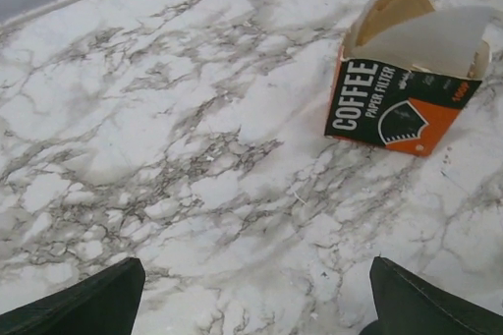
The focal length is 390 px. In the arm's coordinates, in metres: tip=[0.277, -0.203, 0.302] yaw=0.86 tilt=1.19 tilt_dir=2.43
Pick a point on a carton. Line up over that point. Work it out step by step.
Carton: at (414, 60)
Spot straight below the gripper: (266, 316)
Offset right in the picture: about 0.138 m
Offset up in the picture: about 0.222 m
Picture right, in the arm's axes = (cos(yaw), sin(yaw)) = (cos(0.86), sin(0.86)) = (0.652, 0.758)
Picture up, in the arm's axes = (-sin(yaw), cos(yaw)) = (-0.758, 0.652)
Move = offset right * picture right + offset up * picture up = 0.138 * (0.652, 0.758) + 0.222 * (-0.758, 0.652) = (-0.078, 0.249) m
Target = tip + move = (0.277, -0.203) + (-0.078, 0.249) = (0.199, 0.046) m
Distance to move = sqrt((-0.078)^2 + 0.249^2) = 0.261 m
Lined up before the move (within 0.02 m)? 0.261 >= 0.02, so no
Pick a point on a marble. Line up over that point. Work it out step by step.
Marble: at (143, 122)
Spot straight below the gripper: (266, 316)
Offset right in the picture: about -0.157 m
Offset up in the picture: about 0.237 m
Picture right, in the arm's axes = (cos(yaw), sin(yaw)) = (cos(0.86), sin(0.86)) = (0.652, 0.758)
Picture up, in the arm's axes = (-sin(yaw), cos(yaw)) = (-0.758, 0.652)
Move = offset right * picture right + offset up * picture up = -0.157 * (0.652, 0.758) + 0.237 * (-0.758, 0.652) = (-0.282, 0.036) m
Target = tip + move = (0.277, -0.203) + (-0.282, 0.036) = (-0.005, -0.167) m
Distance to move = sqrt((-0.282)^2 + 0.036^2) = 0.284 m
Lined up before the move (within 0.02 m)? 0.284 >= 0.02, so no
